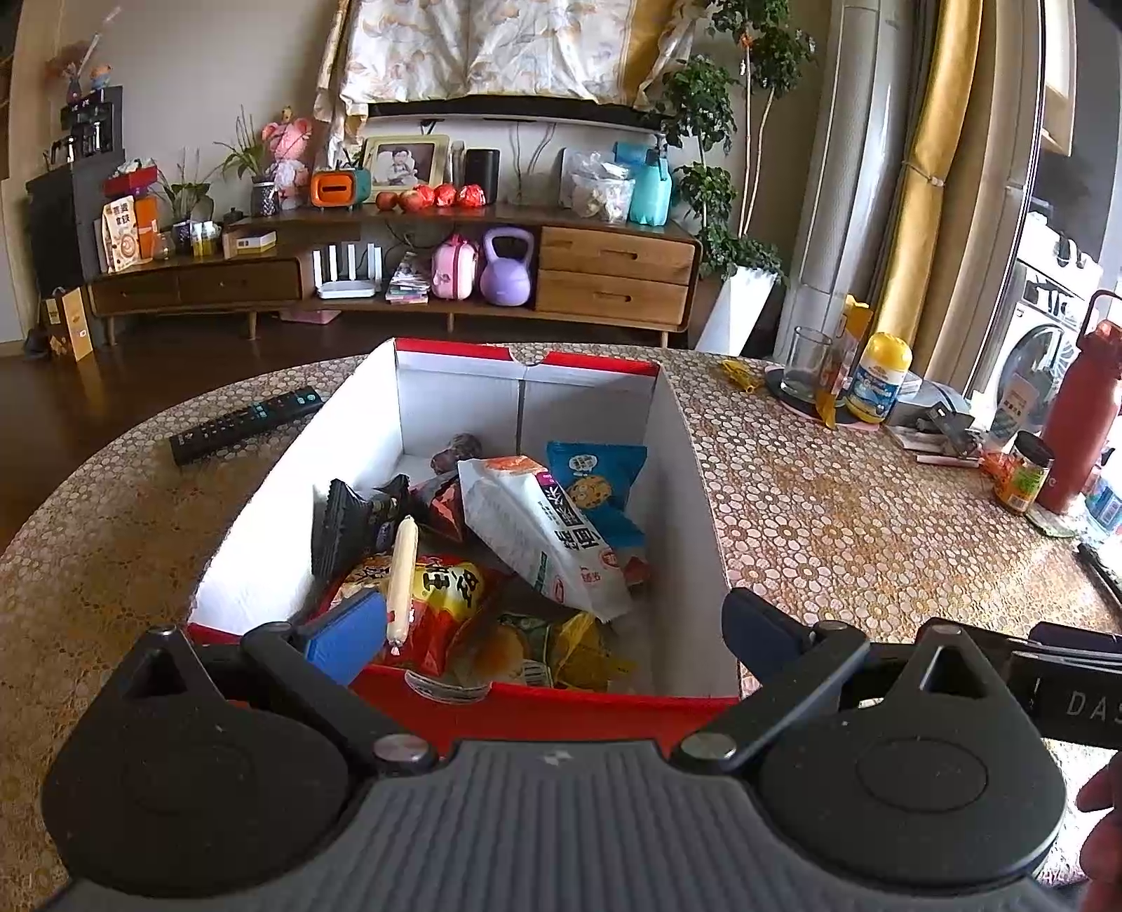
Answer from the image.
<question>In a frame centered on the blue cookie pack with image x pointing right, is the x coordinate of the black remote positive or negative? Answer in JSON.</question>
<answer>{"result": "negative"}</answer>
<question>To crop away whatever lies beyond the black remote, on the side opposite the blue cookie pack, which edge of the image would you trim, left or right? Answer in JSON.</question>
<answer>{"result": "left"}</answer>
